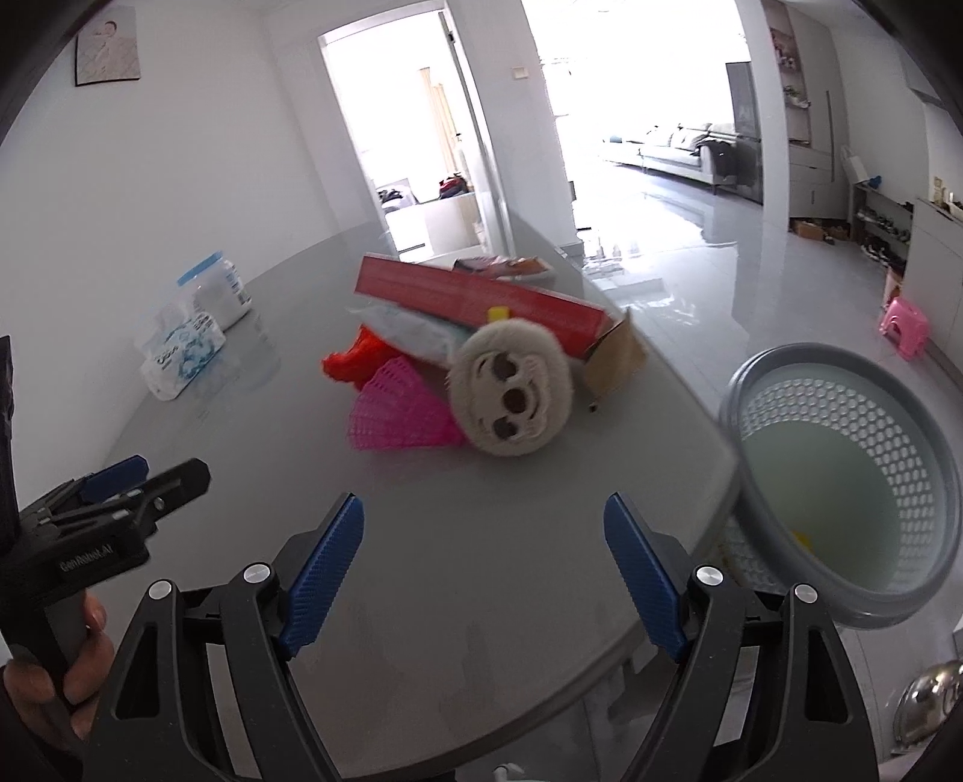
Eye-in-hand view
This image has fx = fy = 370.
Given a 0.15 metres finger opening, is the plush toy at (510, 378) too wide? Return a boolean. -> false
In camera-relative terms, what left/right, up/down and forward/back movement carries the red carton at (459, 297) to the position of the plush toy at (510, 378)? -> right: 0.030 metres, down: 0.063 metres, back: 0.063 metres
